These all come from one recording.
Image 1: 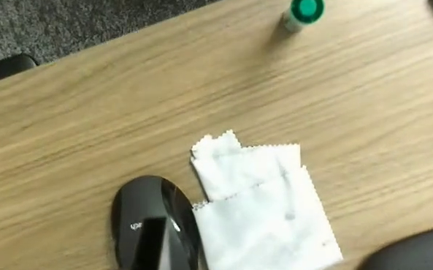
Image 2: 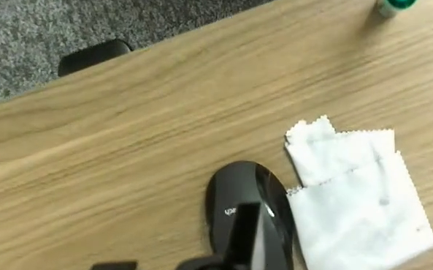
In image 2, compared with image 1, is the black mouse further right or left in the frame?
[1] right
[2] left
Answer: 1
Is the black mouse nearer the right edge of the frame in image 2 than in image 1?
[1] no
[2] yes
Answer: 2
